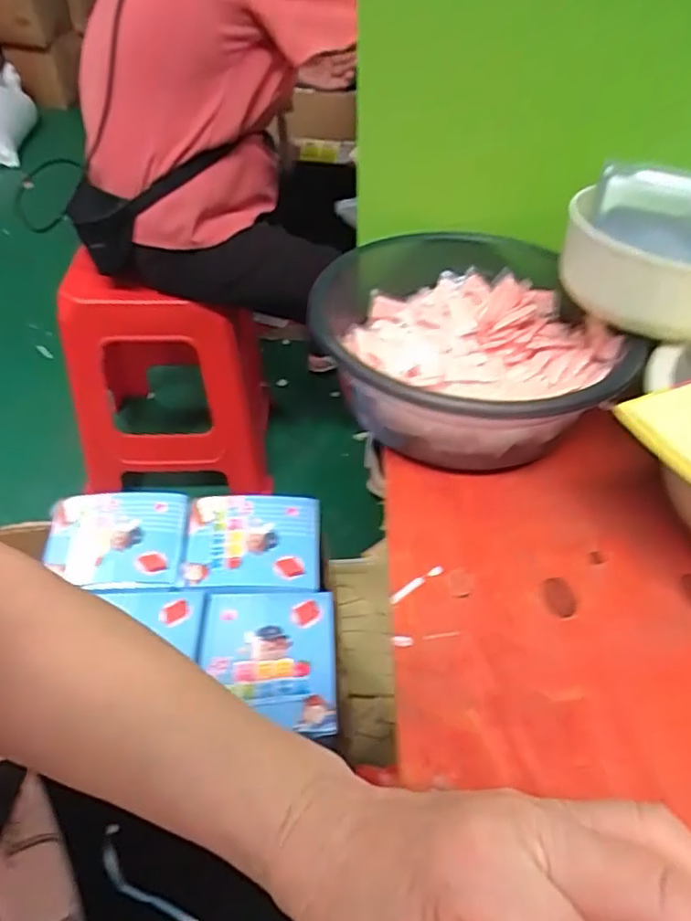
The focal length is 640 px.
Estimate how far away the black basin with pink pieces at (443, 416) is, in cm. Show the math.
Opposite edges: (316, 342), (649, 344)
True size: about 29.1 cm
Apparent size = sqrt((649 - 316)^2 + (344 - 342)^2) = 333 px
Distance = focal length * true size / apparent size = 640 * 29.1 / 333 = 55.9 cm
